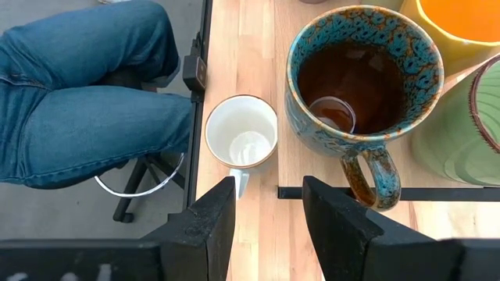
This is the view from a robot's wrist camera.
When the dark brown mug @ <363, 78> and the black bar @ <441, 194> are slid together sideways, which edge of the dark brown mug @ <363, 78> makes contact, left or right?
right
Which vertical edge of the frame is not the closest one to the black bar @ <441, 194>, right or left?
left
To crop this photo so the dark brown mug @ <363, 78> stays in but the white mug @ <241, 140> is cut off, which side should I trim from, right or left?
left
